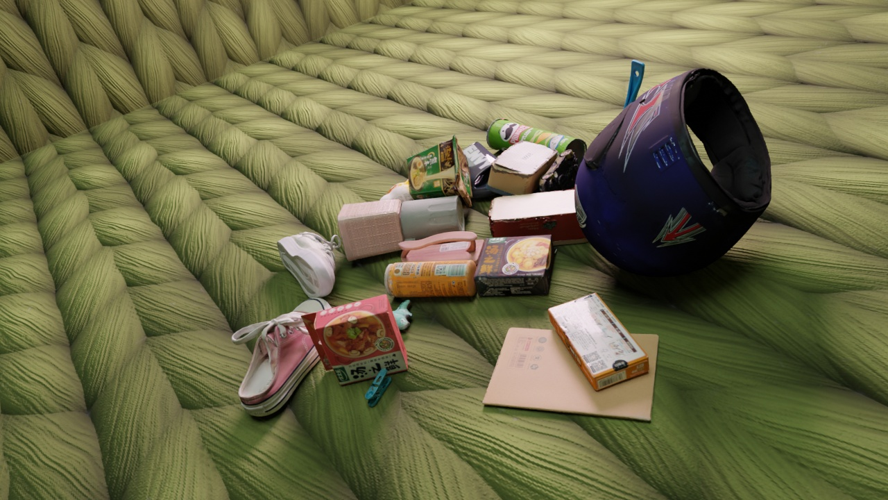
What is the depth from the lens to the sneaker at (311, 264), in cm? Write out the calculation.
Edges: (309, 232), (309, 297)
Physical size across the line of sight ≈ 11.8 cm
Size in the image = 297 − 232 = 65 px
Focal length ≈ 640 px
Distance = focal length × physical size / size in the image = 640 × 11.8 / 65 = 116.2 cm
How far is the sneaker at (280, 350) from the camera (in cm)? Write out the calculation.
Edges: (324, 299), (249, 414)
Physical size across the line of sight ≈ 20.7 cm
Size in the image = √((324 − 249)² + (414 − 299)²) = 137 px
Distance = focal length × physical size / size in the image = 640 × 20.7 / 137 = 96.7 cm
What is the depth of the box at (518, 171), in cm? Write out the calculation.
Edges: (492, 162), (553, 162)
Physical size across the line of sight ≈ 11.5 cm
Size in the image = 553 − 492 = 61 px
Distance = focal length × physical size / size in the image = 640 × 11.5 / 61 = 120.7 cm
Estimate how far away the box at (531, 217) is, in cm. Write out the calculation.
Edges: (489, 224), (576, 216)
Physical size across the line of sight ≈ 15.2 cm
Size in the image = √((576 − 489)² + (224 − 216)²) = 87 px
Distance = focal length × physical size / size in the image = 640 × 15.2 / 87 = 111.8 cm
